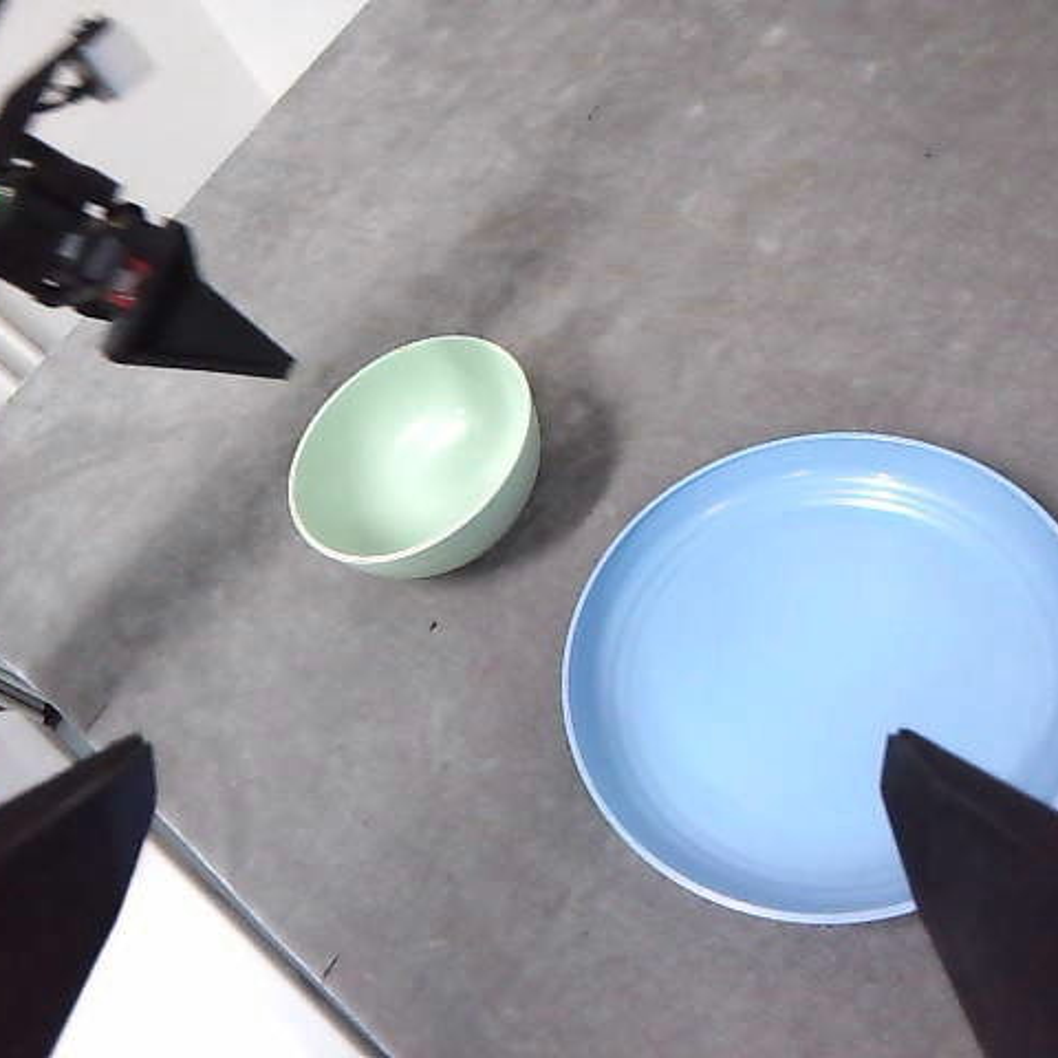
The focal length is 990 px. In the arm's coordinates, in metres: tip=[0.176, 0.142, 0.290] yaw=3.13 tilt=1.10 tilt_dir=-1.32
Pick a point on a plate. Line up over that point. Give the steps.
Plate: at (836, 664)
Where the gripper would land: below the image
Offset right in the image: about 0.012 m
Offset up in the image: about 0.147 m
Image right, in the arm's axes = (cos(yaw), sin(yaw)) = (cos(3.13), sin(3.13)) = (-1.000, 0.012)
Image up, in the arm's axes = (-sin(yaw), cos(yaw)) = (-0.012, -1.000)
Move = offset right * image right + offset up * image up = 0.012 * (-1.000, 0.012) + 0.147 * (-0.012, -1.000) = (-0.014, -0.147) m
New position = tip + move = (0.176, 0.142) + (-0.014, -0.147) = (0.162, -0.005) m
Distance to move = sqrt((-0.014)^2 + (-0.147)^2) = 0.148 m
Already lined up (within 0.02 m)? 0.148 >= 0.02, so no
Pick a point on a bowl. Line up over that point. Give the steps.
Bowl: at (415, 452)
Where the gripper would land: below the image
Offset right in the image: about -0.183 m
Offset up in the image: about 0.320 m
Image right, in the arm's axes = (cos(yaw), sin(yaw)) = (cos(3.13), sin(3.13)) = (-1.000, 0.012)
Image up, in the arm's axes = (-sin(yaw), cos(yaw)) = (-0.012, -1.000)
Move = offset right * image right + offset up * image up = -0.183 * (-1.000, 0.012) + 0.320 * (-0.012, -1.000) = (0.179, -0.322) m
New position = tip + move = (0.176, 0.142) + (0.179, -0.322) = (0.355, -0.180) m
Distance to move = sqrt(0.179^2 + (-0.322)^2) = 0.368 m
Already lined up (within 0.02 m)? 0.368 >= 0.02, so no
